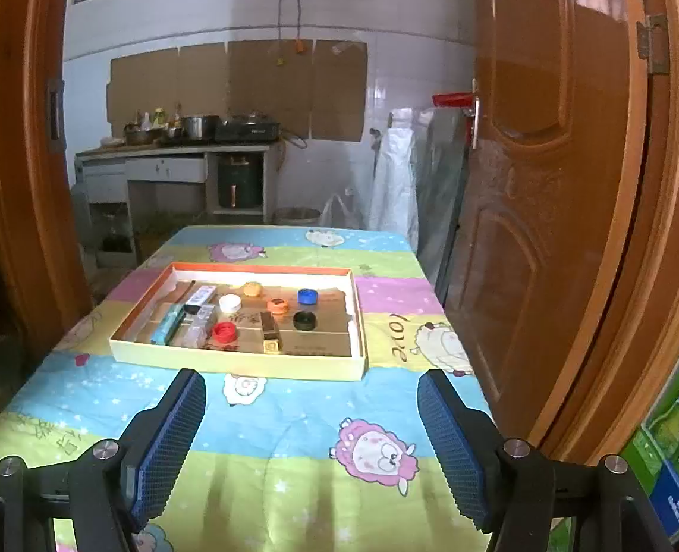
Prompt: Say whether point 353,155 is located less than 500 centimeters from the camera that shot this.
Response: Yes

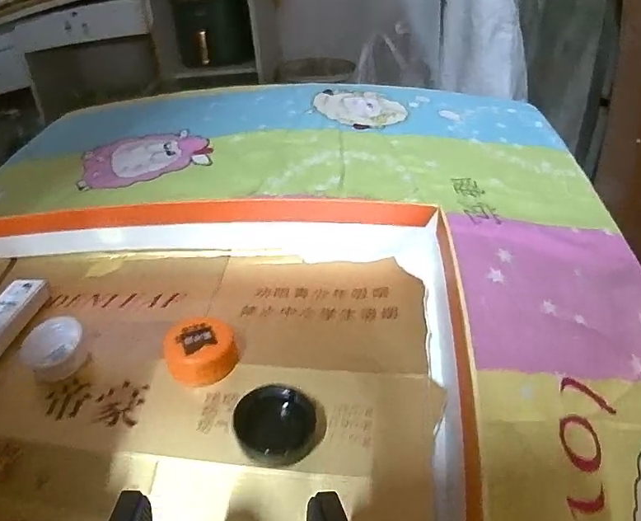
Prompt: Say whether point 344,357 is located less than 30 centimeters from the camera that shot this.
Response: Yes

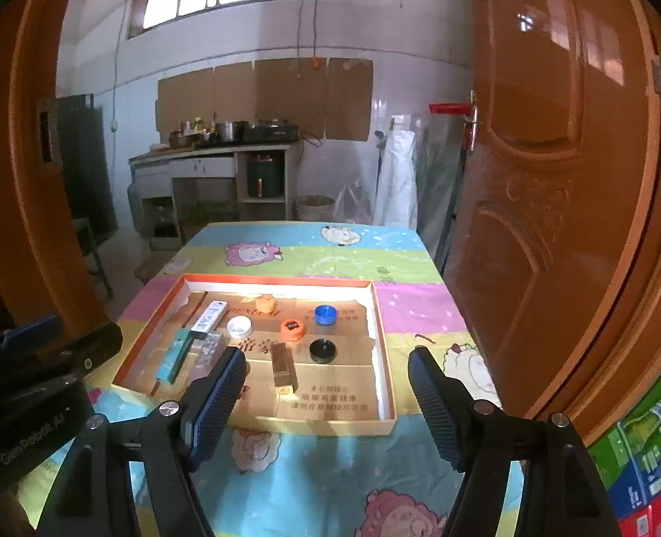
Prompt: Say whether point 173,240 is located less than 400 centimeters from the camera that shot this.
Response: Yes

